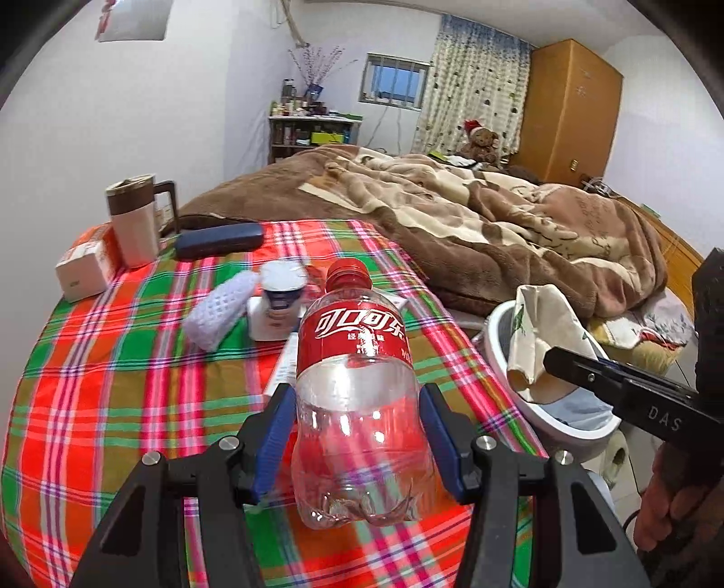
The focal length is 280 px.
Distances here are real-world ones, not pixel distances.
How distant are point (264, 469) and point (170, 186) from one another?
0.438m

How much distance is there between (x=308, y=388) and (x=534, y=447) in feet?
0.742

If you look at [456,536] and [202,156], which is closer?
[456,536]

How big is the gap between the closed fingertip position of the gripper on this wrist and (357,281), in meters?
0.067

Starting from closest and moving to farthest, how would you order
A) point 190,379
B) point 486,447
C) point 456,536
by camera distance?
1. point 486,447
2. point 456,536
3. point 190,379

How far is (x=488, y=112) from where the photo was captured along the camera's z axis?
1835 millimetres

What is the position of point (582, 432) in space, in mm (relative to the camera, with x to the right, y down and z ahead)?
(238, 123, 205)

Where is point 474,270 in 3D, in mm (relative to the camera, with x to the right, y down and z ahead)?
(248, -99, 556)

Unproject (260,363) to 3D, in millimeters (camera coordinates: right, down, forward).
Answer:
(-91, 43, 244)

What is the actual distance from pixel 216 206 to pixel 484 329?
0.572 meters

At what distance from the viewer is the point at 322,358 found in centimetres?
11.7

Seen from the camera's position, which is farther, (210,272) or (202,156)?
(202,156)

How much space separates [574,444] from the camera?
206 mm

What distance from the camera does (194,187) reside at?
1.226m

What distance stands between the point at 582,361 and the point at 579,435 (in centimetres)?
15.8

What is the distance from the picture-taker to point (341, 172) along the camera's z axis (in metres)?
0.821

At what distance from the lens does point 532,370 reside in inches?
6.34

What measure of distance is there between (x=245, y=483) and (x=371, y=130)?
2.723 m

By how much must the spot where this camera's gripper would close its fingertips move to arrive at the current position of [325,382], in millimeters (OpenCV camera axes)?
(-13, -8, -20)

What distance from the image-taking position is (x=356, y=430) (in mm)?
99

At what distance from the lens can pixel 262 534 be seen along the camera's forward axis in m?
0.134

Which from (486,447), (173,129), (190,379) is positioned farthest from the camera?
(173,129)

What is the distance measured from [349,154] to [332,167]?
0.553m

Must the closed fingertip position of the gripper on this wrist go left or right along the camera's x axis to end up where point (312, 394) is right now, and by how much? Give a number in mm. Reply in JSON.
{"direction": "left", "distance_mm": 19}

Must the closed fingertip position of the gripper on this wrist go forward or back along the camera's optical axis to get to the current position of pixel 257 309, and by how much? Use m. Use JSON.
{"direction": "forward", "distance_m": 0.117}

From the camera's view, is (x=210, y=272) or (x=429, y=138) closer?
(x=210, y=272)

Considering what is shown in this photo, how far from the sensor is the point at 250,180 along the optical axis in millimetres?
647
